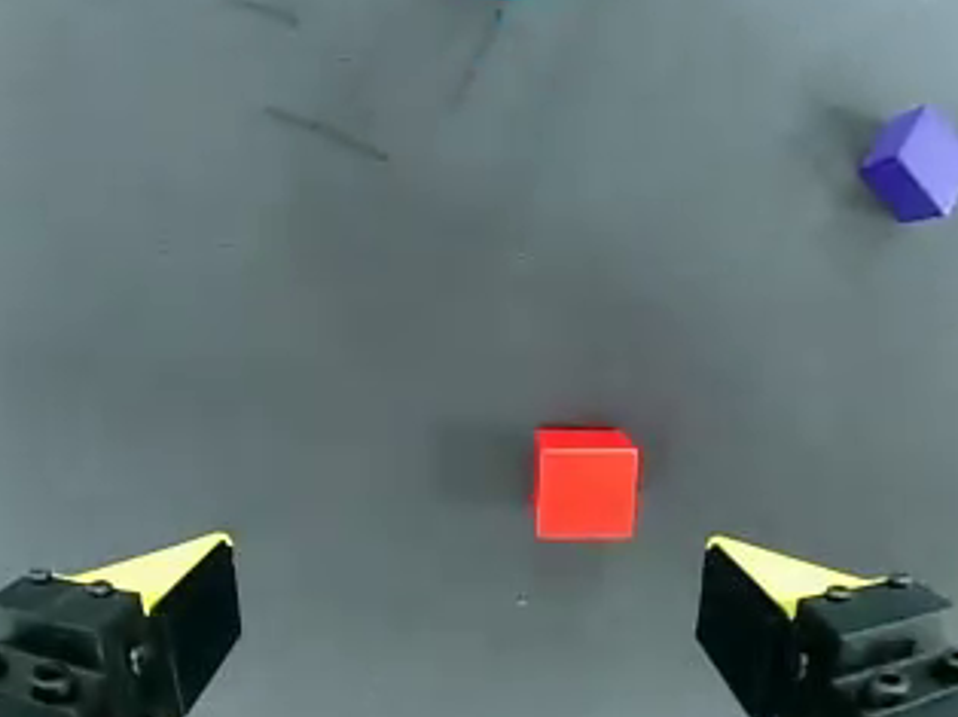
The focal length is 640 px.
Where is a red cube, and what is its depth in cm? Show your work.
Location: (590, 468)
Opposite edges: (535, 483), (636, 483)
Span in the image = 636 - 535 = 101 px
Real span: about 3.1 cm
Distance from the camera = focal length * real span / span in the image = 640 * 3.1 / 101 = 19.6 cm
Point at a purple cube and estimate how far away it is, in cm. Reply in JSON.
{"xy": [913, 169], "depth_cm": 18.0}
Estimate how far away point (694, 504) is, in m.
0.215
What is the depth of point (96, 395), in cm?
22.4
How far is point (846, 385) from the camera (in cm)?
21.2
